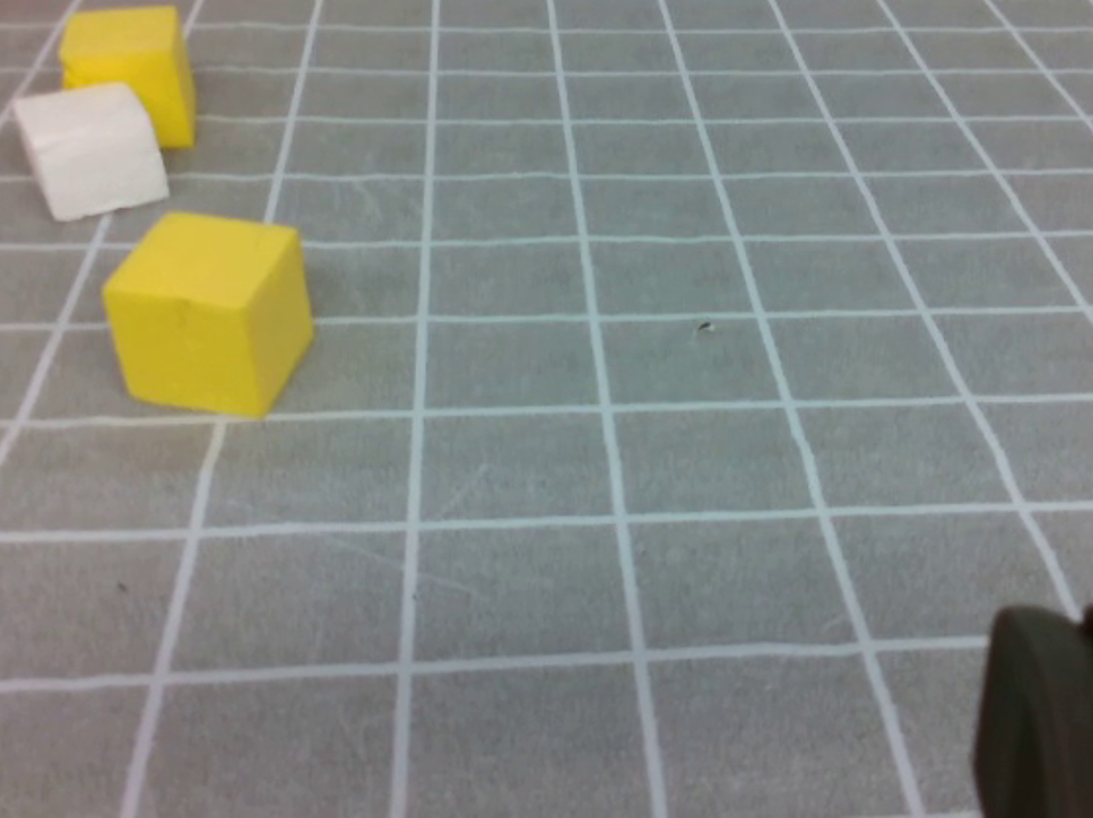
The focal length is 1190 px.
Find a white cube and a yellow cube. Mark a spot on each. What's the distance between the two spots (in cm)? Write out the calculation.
White cube: pixel (89, 140), depth ≈ 35.9 cm
Yellow cube: pixel (207, 303), depth ≈ 28.0 cm
Difference across the image ≈ 8.1 cm
Depth difference = 35.9 − 28.0 = 7.9 cm
Distance = √(difference across the image² + depth difference²) = √(8.1² + 7.9²) = 11.3 cm
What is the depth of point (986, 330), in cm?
34.4
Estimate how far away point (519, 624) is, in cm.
25.5
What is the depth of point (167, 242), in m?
0.297
